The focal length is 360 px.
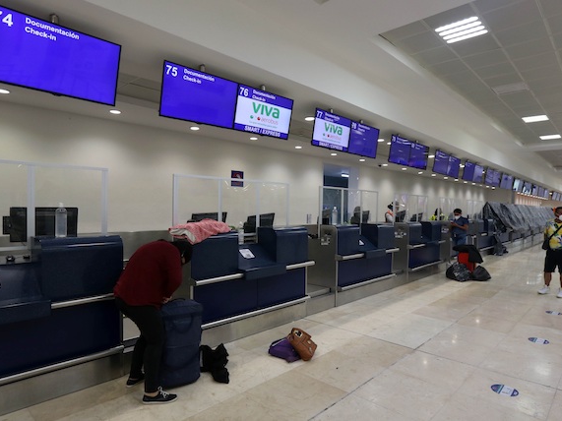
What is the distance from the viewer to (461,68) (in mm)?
6016

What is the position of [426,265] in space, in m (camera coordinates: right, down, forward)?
(3.25, 1.22, 8.01)

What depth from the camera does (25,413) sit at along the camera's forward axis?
107 inches

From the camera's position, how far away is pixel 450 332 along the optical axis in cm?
444

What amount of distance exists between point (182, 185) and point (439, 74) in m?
5.71

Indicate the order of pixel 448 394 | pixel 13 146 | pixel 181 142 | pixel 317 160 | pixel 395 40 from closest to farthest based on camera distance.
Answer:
pixel 448 394
pixel 395 40
pixel 13 146
pixel 181 142
pixel 317 160

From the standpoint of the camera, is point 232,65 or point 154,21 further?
point 232,65

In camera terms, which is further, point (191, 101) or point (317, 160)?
point (317, 160)

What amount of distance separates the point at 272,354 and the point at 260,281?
1.01m

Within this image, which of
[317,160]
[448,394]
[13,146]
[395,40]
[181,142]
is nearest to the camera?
[448,394]

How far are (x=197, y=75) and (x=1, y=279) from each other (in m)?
2.73

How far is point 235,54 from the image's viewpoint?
13.6 feet

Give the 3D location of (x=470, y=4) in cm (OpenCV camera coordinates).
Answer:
(222, -241, 418)

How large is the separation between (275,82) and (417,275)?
5425 millimetres

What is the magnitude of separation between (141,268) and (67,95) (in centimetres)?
178

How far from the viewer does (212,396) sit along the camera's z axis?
2963 millimetres

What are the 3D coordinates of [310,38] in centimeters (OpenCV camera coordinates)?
(41, -234, 494)

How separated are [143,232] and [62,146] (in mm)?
3096

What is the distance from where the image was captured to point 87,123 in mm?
7286

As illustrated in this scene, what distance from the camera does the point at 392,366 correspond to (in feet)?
11.5

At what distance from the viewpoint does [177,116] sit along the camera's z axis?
13.2 ft

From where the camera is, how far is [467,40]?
199 inches

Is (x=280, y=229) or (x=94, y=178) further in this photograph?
(x=94, y=178)
